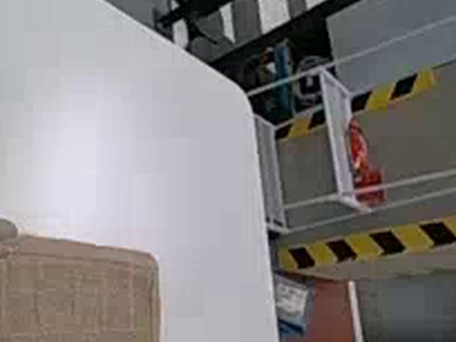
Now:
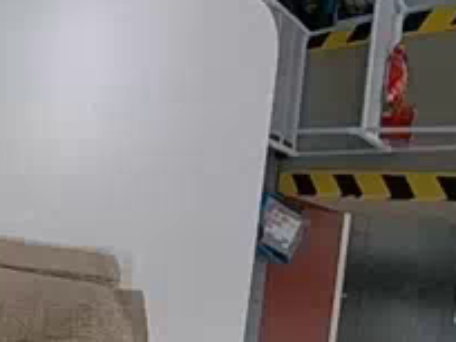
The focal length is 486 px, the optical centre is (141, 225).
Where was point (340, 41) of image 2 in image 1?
[302, 129]
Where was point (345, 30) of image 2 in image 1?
[304, 119]
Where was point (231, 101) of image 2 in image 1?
[226, 149]
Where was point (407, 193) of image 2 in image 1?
[397, 245]
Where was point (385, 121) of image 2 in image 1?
[358, 185]
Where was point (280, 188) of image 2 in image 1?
[281, 265]
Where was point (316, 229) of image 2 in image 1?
[323, 298]
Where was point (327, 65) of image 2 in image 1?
[296, 151]
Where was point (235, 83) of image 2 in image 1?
[226, 137]
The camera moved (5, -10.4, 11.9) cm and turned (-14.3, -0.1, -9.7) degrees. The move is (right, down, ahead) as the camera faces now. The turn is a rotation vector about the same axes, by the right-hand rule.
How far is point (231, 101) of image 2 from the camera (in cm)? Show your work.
Same point in image 1: (226, 149)
Lens distortion: small
Corrected for the turn = (226, 149) rotated by (14.3, 0.1, 9.7) degrees = (256, 35)
Parallax in y = 35 − 101 = -66 px
Pixels from centre = 35 − 225 = -190 px
Depth = (focal length × move down − pixels from centre × move ahead) ÷ parallax = (486 × (-10.4) − (-190) × 11.9) ÷ (-66) = (-5054.4 − (-2261)) ÷ (-66) = -2793.4 ÷ (-66) = 42.3 cm
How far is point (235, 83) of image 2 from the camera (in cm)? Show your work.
Same point in image 1: (226, 137)
Lens distortion: small
Corrected for the turn = (226, 137) rotated by (14.3, 0.1, 9.7) degrees = (259, 21)
Parallax in y = 21 − 83 = -62 px
Pixels from centre = 21 − 225 = -204 px
Depth = (focal length × move down − pixels from centre × move ahead) ÷ parallax = (486 × (-10.4) − (-204) × 11.9) ÷ (-62) = (-5054.4 − (-2427.6)) ÷ (-62) = -2626.8 ÷ (-62) = 42.4 cm
